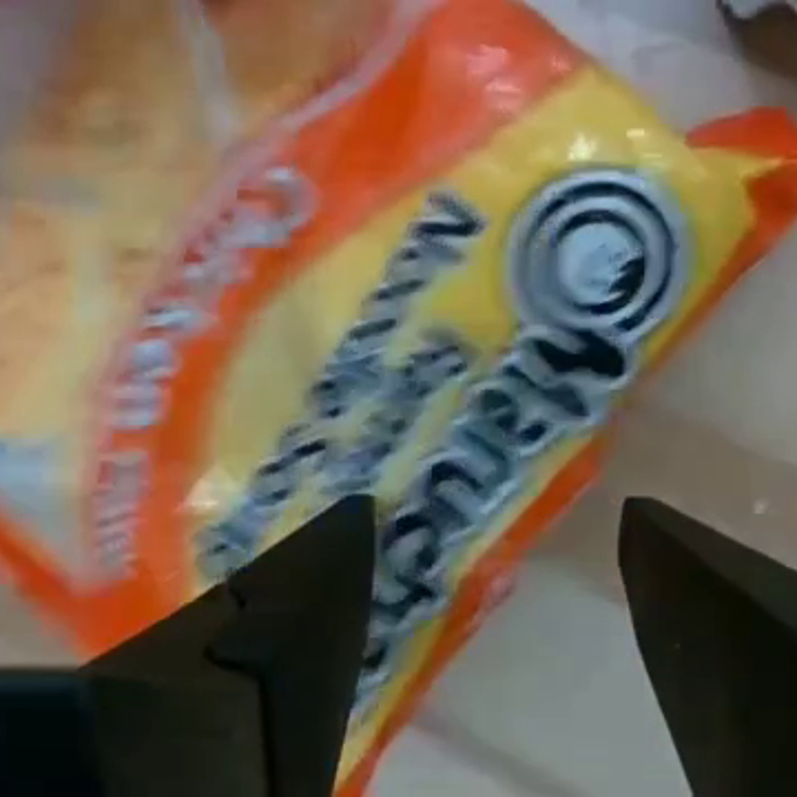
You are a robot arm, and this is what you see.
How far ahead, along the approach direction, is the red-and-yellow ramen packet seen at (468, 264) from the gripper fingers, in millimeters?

It's 14 mm.

